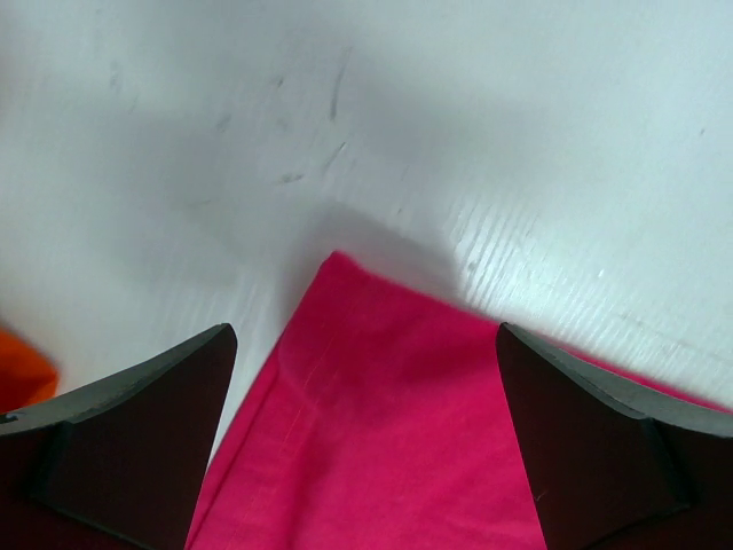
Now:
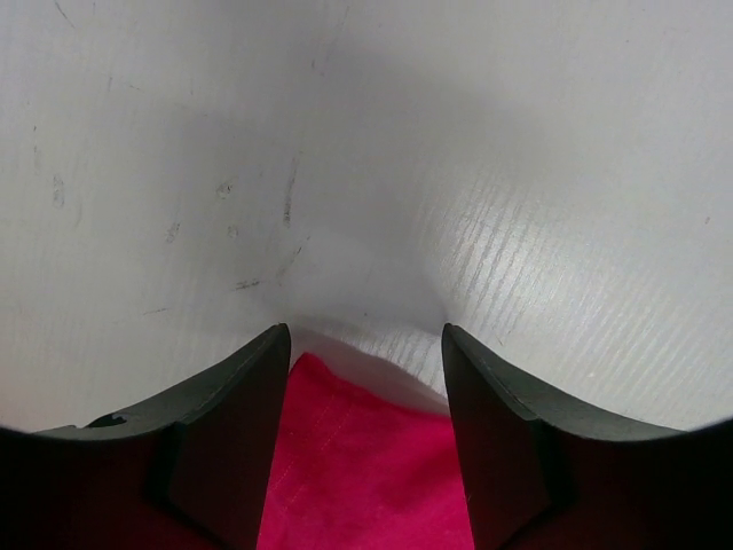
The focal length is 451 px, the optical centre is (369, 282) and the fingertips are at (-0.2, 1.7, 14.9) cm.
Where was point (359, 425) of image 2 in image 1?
[388, 314]
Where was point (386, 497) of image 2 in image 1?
[414, 385]
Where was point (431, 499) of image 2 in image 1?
[456, 387]
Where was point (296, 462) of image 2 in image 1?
[327, 353]
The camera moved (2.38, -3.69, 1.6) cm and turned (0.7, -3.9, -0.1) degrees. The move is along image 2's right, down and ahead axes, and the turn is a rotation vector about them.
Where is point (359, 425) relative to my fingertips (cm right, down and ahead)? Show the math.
Same point in image 1: (388, 314)
Lens distortion: small
With the camera's turn undone = (388, 314) rotated by (-0.7, 3.9, 0.1) degrees = (419, 320)
Parallax in y = 320 - 425 = -105 px
Pixels from centre = 320 - 282 = 38 px
Depth = (focal length × move down - pixels from centre × move ahead) / parallax = (451 × (-3.69) - 38 × 1.6) / (-105) = (-1664.19 - 60.8) / (-105) = -1724.99 / (-105) = 16.4 cm
Right of the camera = (x - centre x) × depth / focal length = (359 - 369) × 16.4 / 451 = -0.4 cm
Down from the camera = (y - centre y) × depth / focal length = (425 - 282) × 16.4 / 451 = 5.2 cm
From the fingertips = (right, down, depth) - fingertips = (-0.4, 5.2, 16.4) - (-0.2, 1.7, 14.9) = (-0.2, 3.5, 1.5) cm
Between the fingers? no
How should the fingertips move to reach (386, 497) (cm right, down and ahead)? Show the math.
Same point in image 1: (414, 385)
Lens distortion: small
With the camera's turn undone = (414, 385) rotated by (-0.7, 3.9, 0.1) degrees = (445, 392)
Parallax in y = 392 - 497 = -105 px
Pixels from centre = 392 - 282 = 110 px
Depth = (focal length × move down - pixels from centre × move ahead) / parallax = (451 × (-3.69) - 110 × 1.6) / (-105) = (-1664.19 - 176) / (-105) = -1840.19 / (-105) = 17.5 cm
Right of the camera = (x - centre x) × depth / focal length = (386 - 369) × 17.5 / 451 = 0.7 cm
Down from the camera = (y - centre y) × depth / focal length = (497 - 282) × 17.5 / 451 = 8.3 cm
From the fingertips = (right, down, depth) - fingertips = (0.7, 8.3, 17.5) - (-0.2, 1.7, 14.9) = (0.9, 6.6, 2.6) cm
Between the fingers? no
